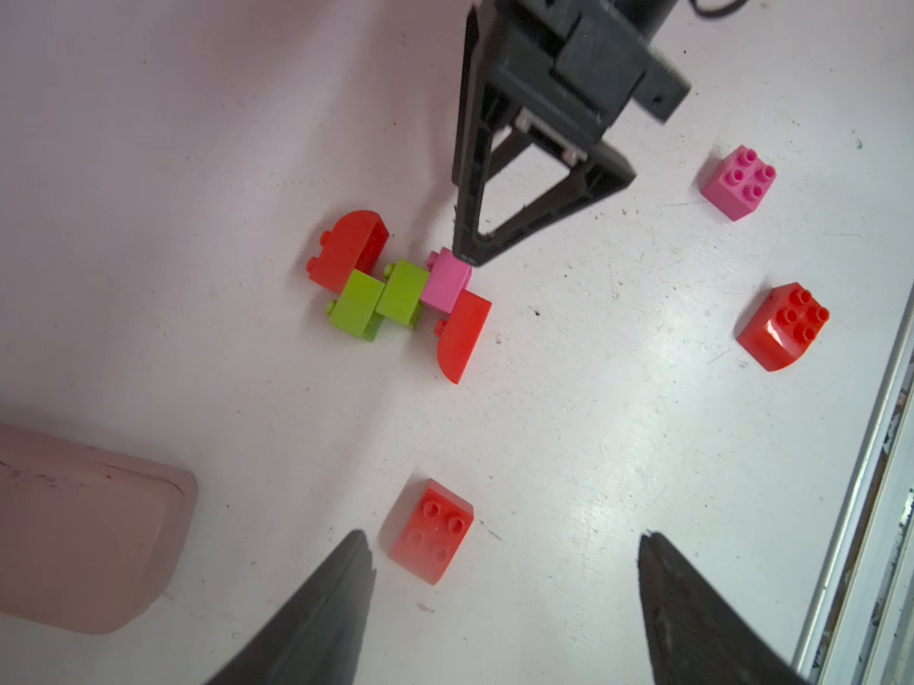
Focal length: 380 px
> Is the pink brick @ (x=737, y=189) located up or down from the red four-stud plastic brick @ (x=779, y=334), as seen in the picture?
up
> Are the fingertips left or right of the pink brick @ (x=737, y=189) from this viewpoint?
left
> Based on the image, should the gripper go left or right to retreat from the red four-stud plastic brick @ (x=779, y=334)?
left
